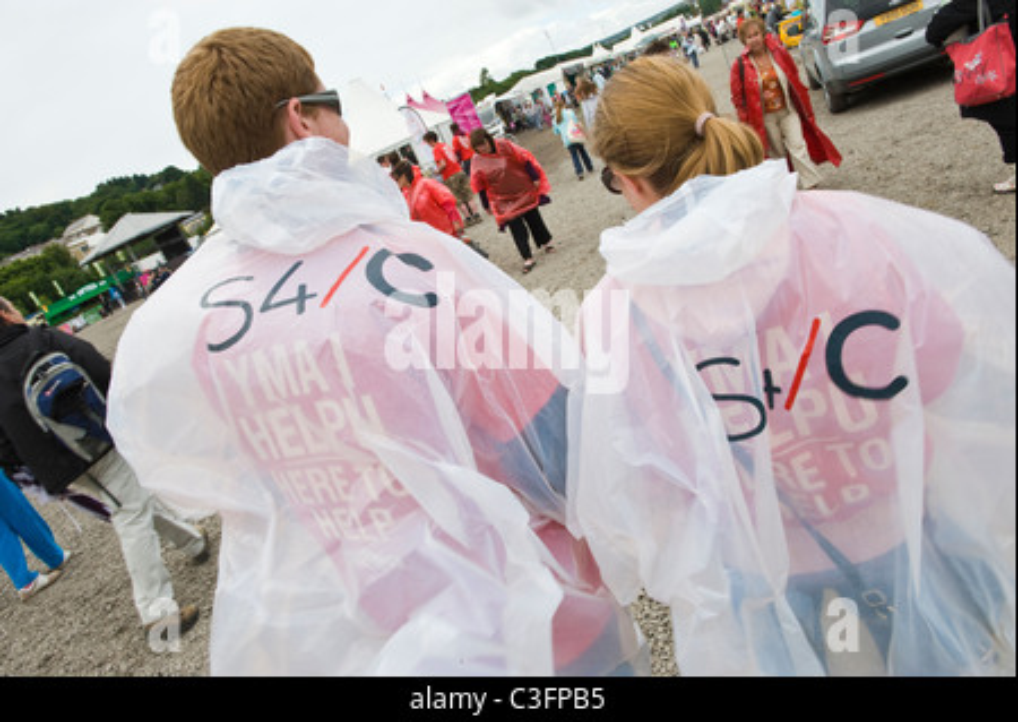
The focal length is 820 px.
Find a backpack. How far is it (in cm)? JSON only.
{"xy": [66, 404], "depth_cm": 253.7}
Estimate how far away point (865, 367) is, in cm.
110.2
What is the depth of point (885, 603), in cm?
119.0
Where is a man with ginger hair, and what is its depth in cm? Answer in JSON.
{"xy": [356, 408], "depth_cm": 120.9}
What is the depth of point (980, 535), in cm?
107.4
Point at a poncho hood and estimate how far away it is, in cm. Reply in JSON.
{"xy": [702, 229], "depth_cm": 110.3}
